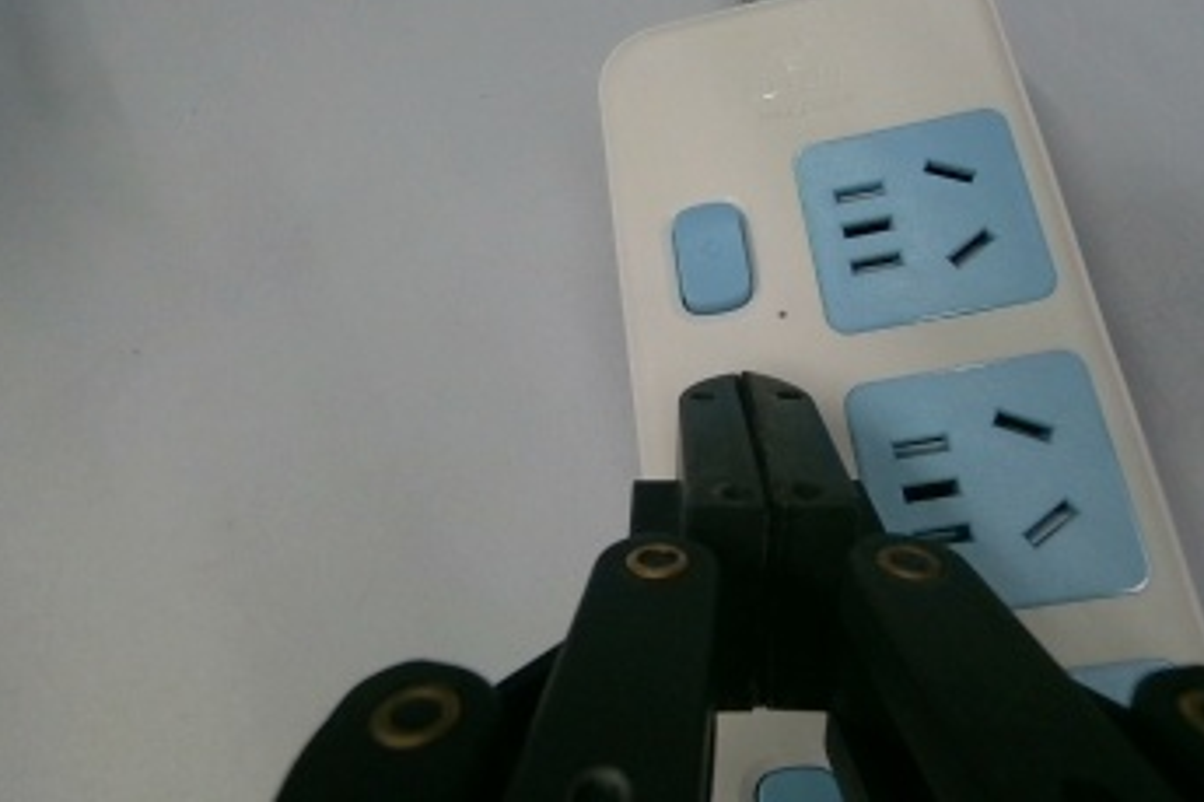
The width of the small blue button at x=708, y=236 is 1.1cm.
